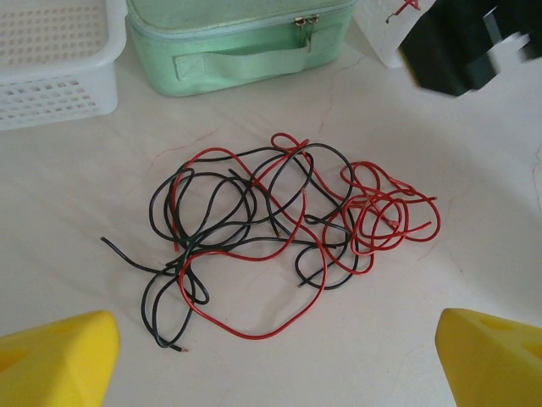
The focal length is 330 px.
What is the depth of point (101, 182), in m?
0.336
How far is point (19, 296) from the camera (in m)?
0.287
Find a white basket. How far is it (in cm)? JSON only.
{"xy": [61, 46], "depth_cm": 39.2}
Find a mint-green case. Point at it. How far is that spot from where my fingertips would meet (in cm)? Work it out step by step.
Where the fingertips would meet: at (277, 327), depth ≈ 9.4 cm
Mint-green case: at (198, 46), depth ≈ 32.7 cm
Ahead = object depth − fingertip depth = 32.7 − 9.4 = 23.3 cm
Right of the fingertips ≈ -7.4 cm
Down from the fingertips ≈ -19.0 cm
Straight-line distance = √(ahead² + right² + down²) = √(23.3² + (-7.4)² + (-19.0)²) = 31.0 cm
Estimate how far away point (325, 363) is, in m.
0.286
